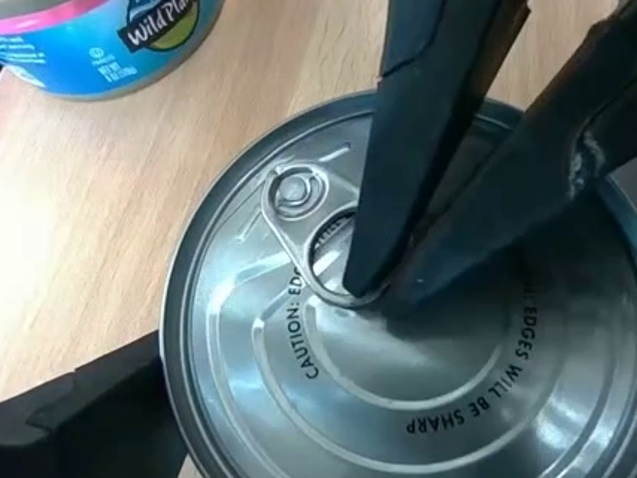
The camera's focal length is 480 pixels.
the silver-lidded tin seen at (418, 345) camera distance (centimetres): 7.5
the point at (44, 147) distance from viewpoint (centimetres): 15.8
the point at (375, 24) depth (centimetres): 14.5
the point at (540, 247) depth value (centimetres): 7.7
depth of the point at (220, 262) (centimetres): 8.4
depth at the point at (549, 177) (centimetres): 5.9
